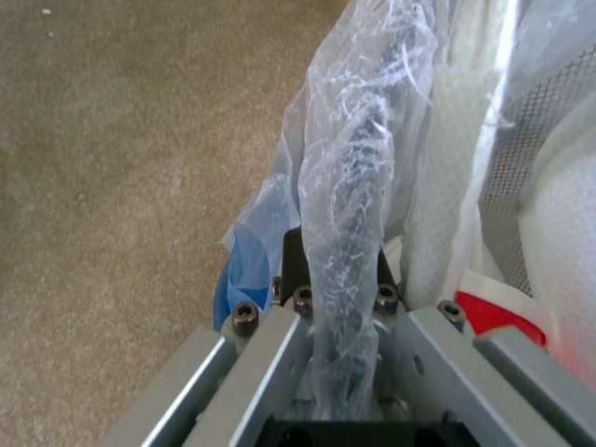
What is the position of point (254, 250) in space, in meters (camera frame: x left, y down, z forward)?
(0.023, 0.011, 0.164)

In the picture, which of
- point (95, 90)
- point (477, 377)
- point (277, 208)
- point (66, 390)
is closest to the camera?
point (477, 377)

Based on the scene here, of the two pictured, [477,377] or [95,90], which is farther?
[95,90]

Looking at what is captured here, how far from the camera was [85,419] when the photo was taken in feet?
1.06

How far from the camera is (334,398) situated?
0.10 meters

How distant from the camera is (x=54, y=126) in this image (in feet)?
1.38

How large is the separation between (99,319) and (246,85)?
0.32 metres

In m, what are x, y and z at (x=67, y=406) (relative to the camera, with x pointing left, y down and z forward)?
(0.248, 0.148, 0.325)

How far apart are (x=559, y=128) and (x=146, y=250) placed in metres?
0.41

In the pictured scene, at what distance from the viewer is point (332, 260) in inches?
3.92

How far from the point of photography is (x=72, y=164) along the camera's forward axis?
40.7cm

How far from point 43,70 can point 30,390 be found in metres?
0.34

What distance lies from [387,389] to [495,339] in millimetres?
36

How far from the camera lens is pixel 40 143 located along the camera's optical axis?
1.347ft

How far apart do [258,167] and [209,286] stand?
0.14m

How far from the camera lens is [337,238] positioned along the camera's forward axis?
0.10 metres

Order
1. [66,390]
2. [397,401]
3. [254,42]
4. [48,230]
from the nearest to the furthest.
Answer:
[397,401] < [66,390] < [48,230] < [254,42]

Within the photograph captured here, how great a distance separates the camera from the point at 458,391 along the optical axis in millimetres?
71

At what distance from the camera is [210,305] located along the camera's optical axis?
37.5 cm

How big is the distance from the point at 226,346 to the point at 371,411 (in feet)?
0.17

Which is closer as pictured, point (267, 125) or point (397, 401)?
point (397, 401)

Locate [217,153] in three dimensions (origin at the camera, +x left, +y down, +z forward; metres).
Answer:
(0.115, -0.077, 0.440)

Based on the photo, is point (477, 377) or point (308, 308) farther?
point (308, 308)
